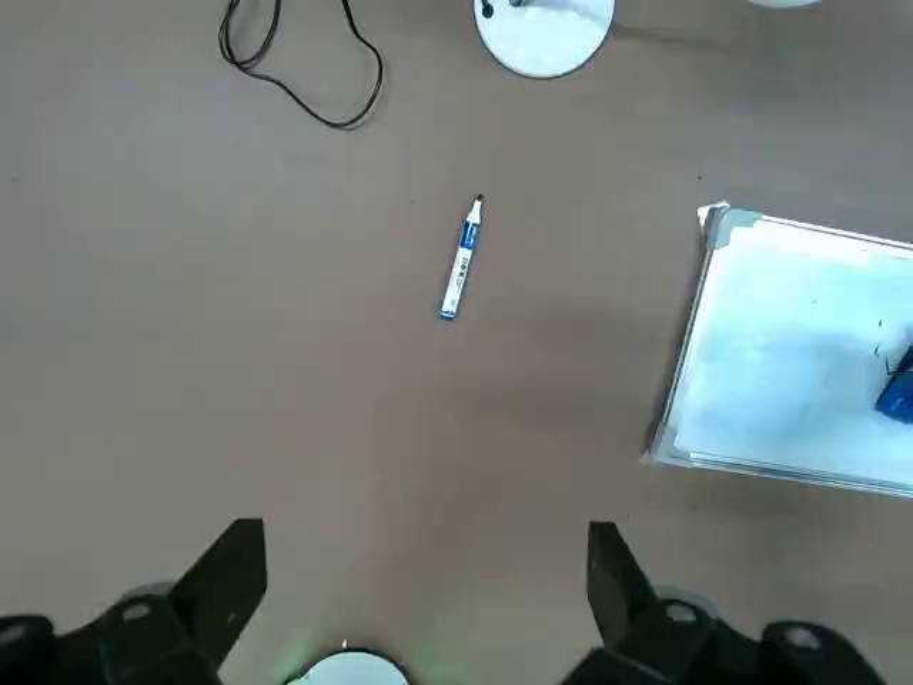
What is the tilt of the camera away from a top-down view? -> 11°
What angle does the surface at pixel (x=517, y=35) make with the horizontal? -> 6°
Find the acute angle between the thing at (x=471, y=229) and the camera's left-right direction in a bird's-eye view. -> 74°
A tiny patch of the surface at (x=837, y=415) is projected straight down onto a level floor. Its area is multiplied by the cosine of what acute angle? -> 1°
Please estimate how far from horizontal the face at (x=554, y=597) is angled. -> 0°
